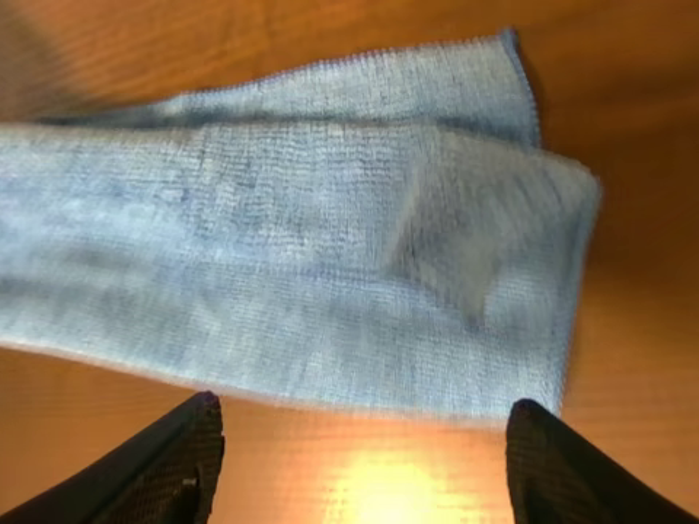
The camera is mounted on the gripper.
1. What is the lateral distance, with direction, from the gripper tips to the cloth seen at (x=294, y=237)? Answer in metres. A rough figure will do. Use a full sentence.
The sideways correction needed to align the end effector with the cloth seen at (x=294, y=237) is 0.03 m to the left.
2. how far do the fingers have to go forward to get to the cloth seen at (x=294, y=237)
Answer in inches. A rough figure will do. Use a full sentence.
Ignoring sideways offset, the cloth seen at (x=294, y=237) is ahead of the fingertips along the gripper's pointing direction by 4 in.
